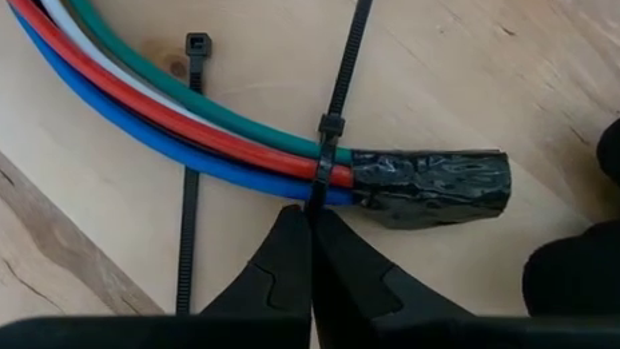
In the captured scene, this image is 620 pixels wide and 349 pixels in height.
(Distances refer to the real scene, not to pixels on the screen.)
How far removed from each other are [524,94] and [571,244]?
41mm

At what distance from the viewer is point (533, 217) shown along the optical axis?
118 mm

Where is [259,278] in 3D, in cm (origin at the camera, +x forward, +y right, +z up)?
(6.8, -0.8, -1.6)

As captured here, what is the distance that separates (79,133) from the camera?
11.6 cm

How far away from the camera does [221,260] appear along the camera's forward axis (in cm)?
11.5

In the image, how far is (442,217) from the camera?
0.110 m

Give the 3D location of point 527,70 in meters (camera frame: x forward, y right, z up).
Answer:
(0.122, 0.059, 0.029)

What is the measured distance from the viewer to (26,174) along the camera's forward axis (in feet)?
0.375

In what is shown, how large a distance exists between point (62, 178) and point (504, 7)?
0.434 ft

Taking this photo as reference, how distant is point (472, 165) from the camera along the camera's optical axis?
4.27 inches

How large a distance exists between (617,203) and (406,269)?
0.058m

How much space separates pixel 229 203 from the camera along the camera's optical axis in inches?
4.56

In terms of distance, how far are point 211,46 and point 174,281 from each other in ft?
0.214

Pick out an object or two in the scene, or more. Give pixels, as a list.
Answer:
- cables (114, 86)
- black zip tie (352, 38)

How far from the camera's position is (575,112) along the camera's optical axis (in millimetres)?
121
